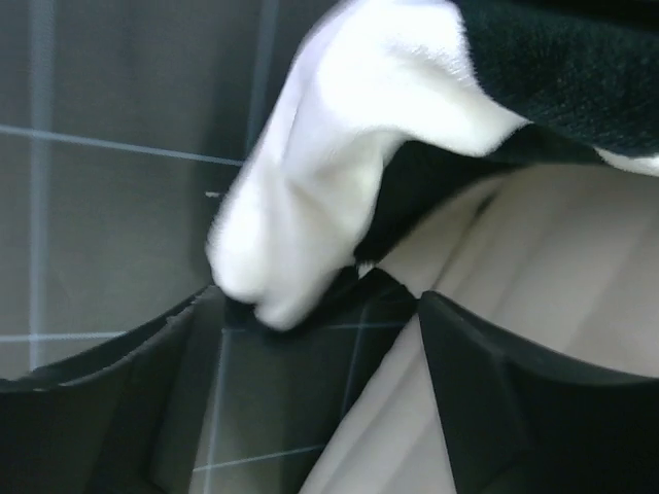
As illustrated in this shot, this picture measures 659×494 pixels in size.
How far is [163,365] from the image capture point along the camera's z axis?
0.093m

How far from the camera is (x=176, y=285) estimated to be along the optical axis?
242 mm

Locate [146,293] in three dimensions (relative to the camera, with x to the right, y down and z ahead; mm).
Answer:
(-108, 26, 236)

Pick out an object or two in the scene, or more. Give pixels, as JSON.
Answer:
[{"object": "pillow", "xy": [535, 257]}, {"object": "pillowcase", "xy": [309, 196]}]

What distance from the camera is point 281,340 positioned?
0.285 meters

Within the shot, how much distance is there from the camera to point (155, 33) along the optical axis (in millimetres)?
202

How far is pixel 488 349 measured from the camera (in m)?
0.088

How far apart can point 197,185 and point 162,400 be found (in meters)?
0.161

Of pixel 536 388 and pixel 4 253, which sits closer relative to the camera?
pixel 536 388

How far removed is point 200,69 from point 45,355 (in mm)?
178

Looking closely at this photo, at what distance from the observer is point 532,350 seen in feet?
0.291

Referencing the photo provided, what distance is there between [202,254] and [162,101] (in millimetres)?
88

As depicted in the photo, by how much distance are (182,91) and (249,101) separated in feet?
0.120

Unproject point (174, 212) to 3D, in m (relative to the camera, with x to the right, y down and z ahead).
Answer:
(-0.089, -0.021, 0.230)

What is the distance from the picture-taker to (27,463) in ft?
0.182

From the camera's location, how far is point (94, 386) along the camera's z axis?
0.065 metres

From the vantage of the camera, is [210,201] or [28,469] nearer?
[28,469]

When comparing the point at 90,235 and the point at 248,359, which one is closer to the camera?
the point at 90,235
